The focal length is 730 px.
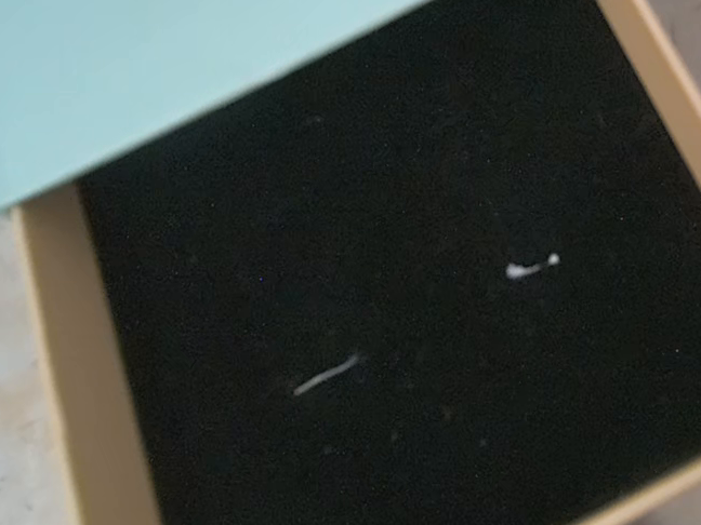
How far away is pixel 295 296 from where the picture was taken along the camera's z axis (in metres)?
0.121

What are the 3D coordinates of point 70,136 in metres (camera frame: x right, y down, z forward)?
(-0.037, -0.017, 0.112)

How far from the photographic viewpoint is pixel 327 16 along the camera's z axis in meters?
0.102

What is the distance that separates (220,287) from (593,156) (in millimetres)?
62

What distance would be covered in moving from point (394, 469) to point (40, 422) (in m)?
0.066

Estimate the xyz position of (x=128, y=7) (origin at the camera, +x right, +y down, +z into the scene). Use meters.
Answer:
(-0.030, -0.035, 0.113)

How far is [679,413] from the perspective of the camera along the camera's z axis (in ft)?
0.317

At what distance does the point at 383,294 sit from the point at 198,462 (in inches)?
1.39

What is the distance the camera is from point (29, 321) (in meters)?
0.149

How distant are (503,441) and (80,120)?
73mm

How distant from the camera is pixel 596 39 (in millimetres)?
111

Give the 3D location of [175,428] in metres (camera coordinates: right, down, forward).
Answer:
(-0.024, 0.023, 0.122)

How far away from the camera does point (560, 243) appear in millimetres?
107

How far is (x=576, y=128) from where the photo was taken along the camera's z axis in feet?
0.361

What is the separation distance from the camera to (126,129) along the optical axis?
0.109 metres

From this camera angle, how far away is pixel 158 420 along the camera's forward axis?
0.404 feet

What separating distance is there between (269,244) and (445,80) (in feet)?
0.124
